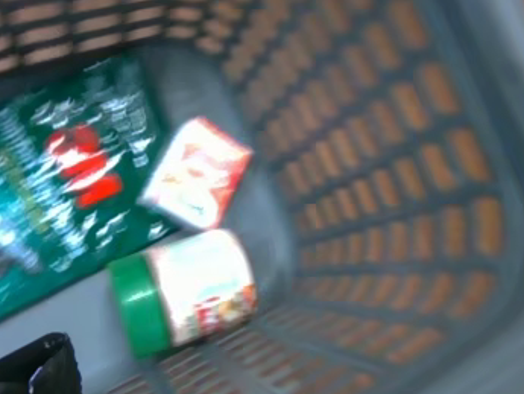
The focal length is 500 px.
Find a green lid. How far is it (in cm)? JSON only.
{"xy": [135, 289], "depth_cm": 30.3}
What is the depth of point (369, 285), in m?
0.313
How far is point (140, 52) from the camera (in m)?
0.384
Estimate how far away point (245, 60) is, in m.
0.389
